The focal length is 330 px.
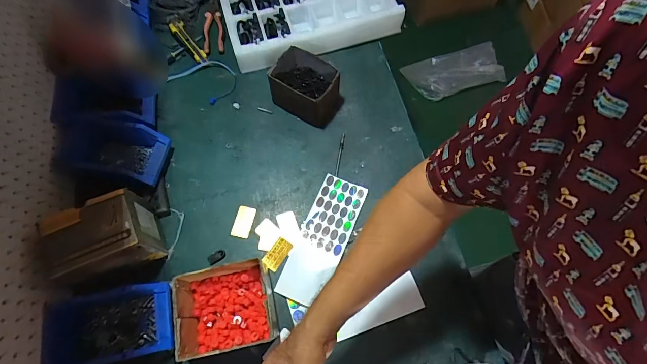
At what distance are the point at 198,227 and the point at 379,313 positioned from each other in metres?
0.397

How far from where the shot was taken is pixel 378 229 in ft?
1.324

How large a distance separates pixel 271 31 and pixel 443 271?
0.690m

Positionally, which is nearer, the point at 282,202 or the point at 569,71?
the point at 569,71

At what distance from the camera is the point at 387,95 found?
2.635 ft

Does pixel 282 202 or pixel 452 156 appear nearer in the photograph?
pixel 452 156

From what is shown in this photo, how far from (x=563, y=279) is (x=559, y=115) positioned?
4.93 inches

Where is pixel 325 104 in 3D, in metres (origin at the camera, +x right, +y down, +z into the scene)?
(0.005, -0.179, 0.768)

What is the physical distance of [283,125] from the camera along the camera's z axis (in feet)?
2.519

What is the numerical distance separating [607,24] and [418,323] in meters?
0.552

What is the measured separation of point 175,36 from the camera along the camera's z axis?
825mm

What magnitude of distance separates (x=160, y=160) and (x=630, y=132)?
0.717m

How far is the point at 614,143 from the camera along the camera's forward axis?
191mm

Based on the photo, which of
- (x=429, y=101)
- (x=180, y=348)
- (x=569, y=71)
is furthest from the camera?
(x=429, y=101)

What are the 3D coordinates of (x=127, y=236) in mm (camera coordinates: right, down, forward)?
(-320, 88, 543)

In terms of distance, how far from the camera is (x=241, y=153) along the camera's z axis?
74.5 cm

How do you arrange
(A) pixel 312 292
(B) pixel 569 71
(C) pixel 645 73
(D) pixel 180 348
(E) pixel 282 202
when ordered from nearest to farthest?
(C) pixel 645 73
(B) pixel 569 71
(D) pixel 180 348
(A) pixel 312 292
(E) pixel 282 202

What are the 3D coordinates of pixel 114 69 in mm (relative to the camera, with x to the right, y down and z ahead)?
(-458, -245, 728)

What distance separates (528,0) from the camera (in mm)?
1839

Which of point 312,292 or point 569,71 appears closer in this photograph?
point 569,71

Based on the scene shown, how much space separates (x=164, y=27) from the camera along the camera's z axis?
83.3cm

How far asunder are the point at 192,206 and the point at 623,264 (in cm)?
67.1

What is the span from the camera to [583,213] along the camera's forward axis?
0.729ft
